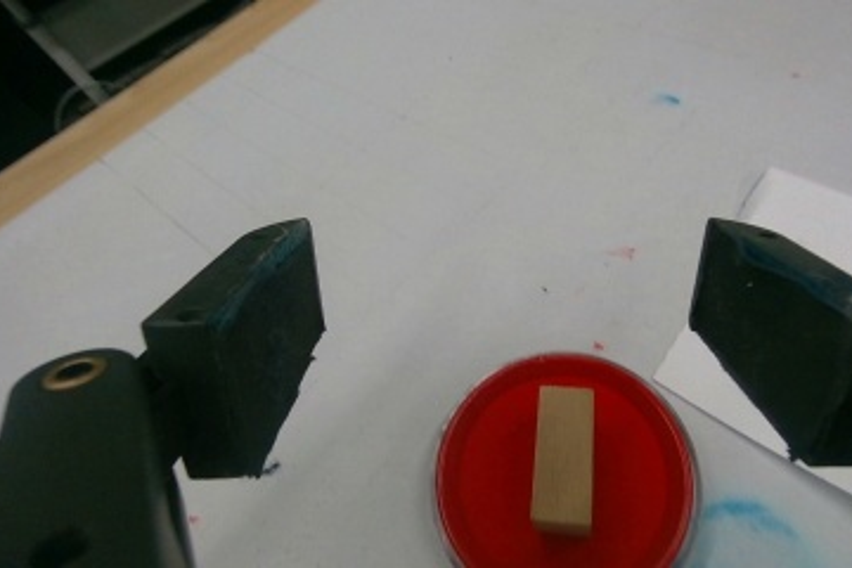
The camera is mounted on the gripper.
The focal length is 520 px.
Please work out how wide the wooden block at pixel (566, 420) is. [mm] 14 millimetres
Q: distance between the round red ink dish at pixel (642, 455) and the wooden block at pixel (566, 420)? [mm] 33 millimetres
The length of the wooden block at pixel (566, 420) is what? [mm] 36 millimetres
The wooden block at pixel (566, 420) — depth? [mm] 138 millimetres
